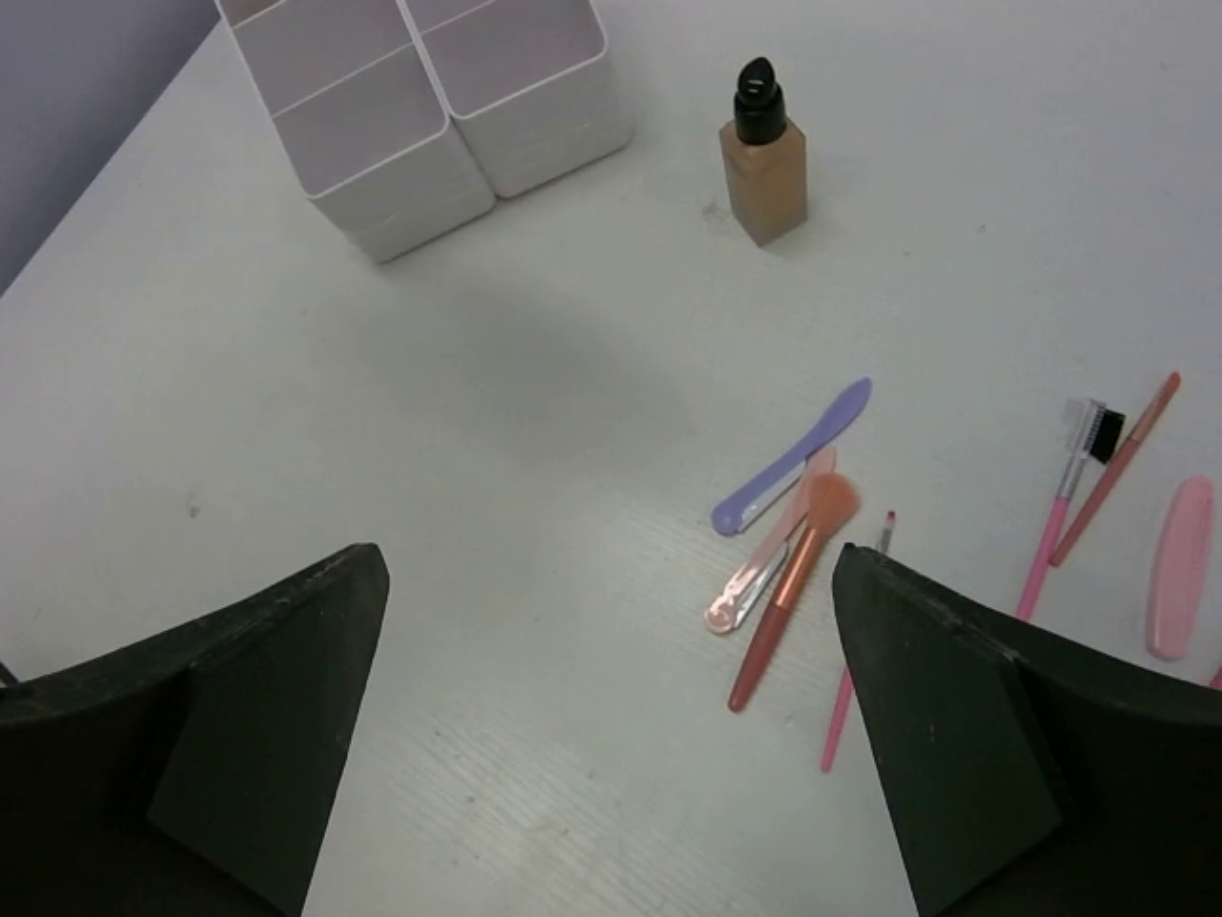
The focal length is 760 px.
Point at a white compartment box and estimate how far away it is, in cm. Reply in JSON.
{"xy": [520, 65], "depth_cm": 40.9}
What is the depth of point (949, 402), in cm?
35.8
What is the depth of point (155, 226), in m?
0.549
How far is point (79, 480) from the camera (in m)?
0.484
